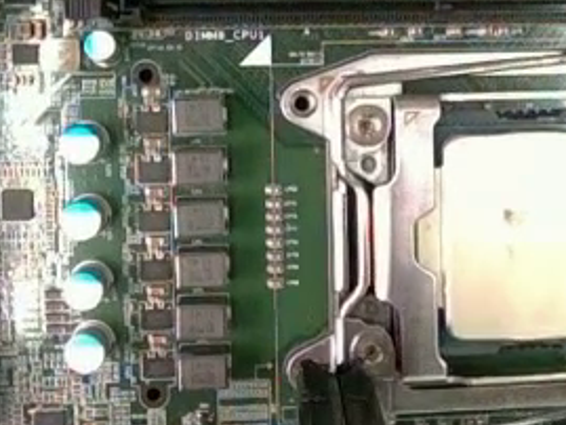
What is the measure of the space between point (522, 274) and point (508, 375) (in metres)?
0.03

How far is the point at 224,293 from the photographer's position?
0.587 feet

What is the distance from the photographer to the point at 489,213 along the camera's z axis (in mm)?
172

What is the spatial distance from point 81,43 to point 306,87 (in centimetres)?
4.8

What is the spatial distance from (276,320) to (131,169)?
4.4 cm

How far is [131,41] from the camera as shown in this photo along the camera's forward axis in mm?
171

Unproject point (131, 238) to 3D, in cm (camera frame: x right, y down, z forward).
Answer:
(-3.2, 0.5, 17.7)

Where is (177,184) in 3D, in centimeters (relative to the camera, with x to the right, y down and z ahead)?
(-2.1, -0.6, 17.0)

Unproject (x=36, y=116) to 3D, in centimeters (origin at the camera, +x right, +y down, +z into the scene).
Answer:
(-5.1, -2.0, 17.3)

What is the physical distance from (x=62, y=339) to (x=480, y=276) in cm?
8.8

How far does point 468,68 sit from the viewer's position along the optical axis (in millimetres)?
173

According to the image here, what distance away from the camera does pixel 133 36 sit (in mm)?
171

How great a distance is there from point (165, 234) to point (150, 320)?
1.8 centimetres

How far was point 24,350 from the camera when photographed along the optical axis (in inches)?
7.05

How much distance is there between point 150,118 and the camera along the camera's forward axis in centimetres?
17.3

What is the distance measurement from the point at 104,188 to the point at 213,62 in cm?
3.5

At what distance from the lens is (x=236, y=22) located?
0.17 metres

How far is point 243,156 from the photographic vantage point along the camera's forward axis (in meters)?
0.18
